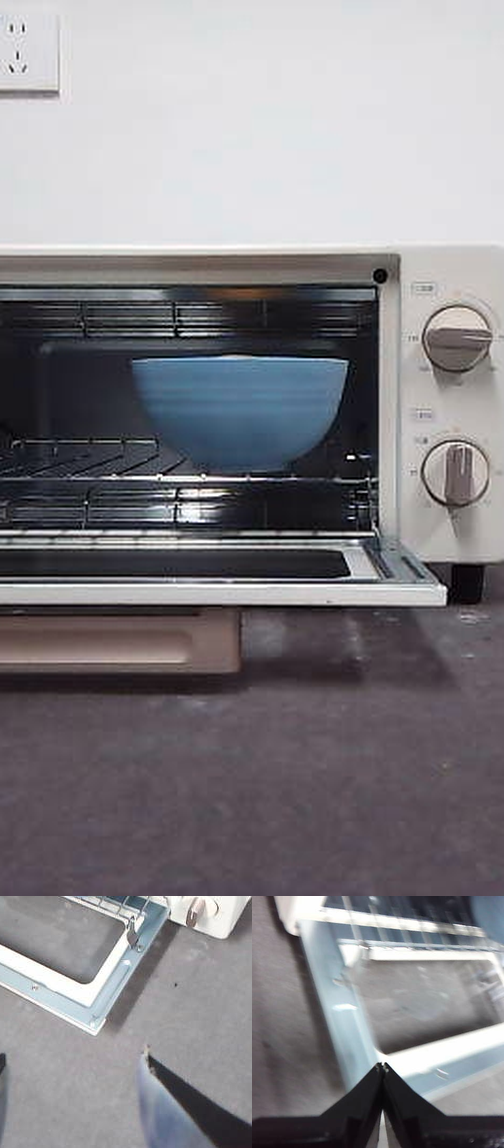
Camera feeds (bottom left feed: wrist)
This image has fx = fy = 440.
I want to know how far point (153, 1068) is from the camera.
12.2 cm
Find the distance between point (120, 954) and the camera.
47.0 cm
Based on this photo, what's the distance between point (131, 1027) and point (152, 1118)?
36.5 cm
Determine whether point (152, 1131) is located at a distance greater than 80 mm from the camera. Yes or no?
Yes
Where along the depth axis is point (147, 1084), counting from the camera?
12.1 cm
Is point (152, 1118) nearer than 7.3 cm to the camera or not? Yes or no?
No
